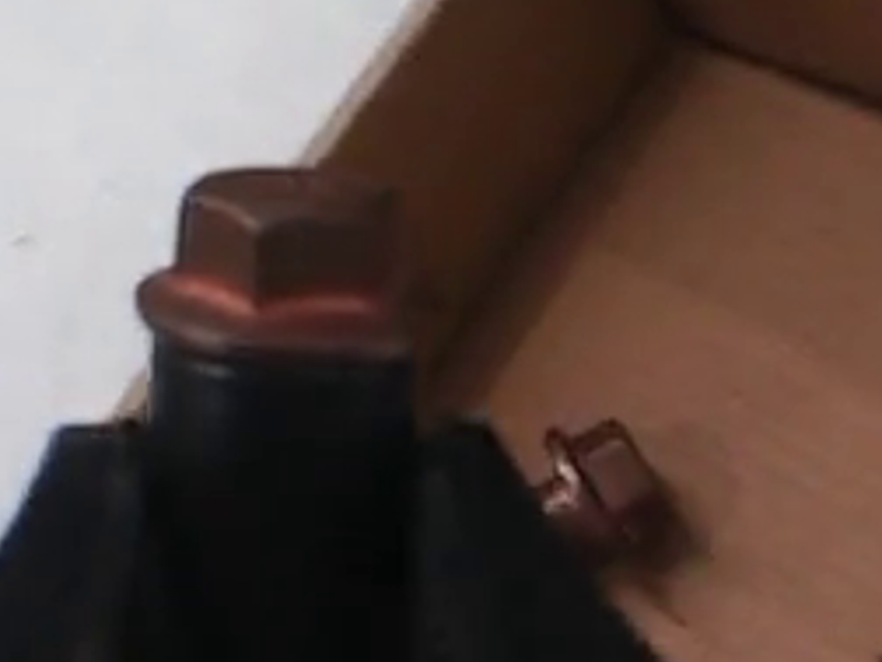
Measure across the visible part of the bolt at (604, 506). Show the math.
Actual span ≈ 1.7 cm
Edges: (586, 427), (616, 557)
Apparent span = √((616 − 586)² + (557 − 427)²) = 133 px
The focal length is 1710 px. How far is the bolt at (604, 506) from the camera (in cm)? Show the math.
Distance from the camera = focal length × actual span ÷ apparent span = 1710 × 1.7 ÷ 133 = 21.9 cm
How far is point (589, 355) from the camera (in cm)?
24.4
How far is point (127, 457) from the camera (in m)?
0.106
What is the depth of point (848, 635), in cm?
20.9
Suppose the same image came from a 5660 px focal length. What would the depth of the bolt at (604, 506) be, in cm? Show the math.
Distance from the camera = focal length × actual span ÷ apparent span = 5660 × 1.7 ÷ 133 = 72.3 cm
